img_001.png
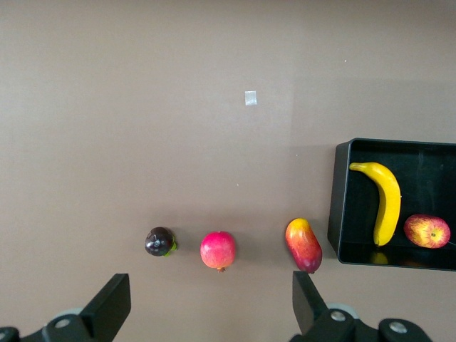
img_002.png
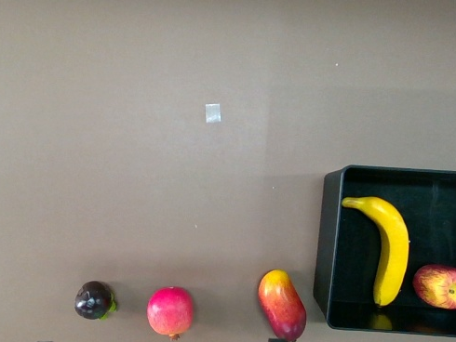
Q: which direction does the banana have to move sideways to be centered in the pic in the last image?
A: left
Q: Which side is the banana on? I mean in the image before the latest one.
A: right
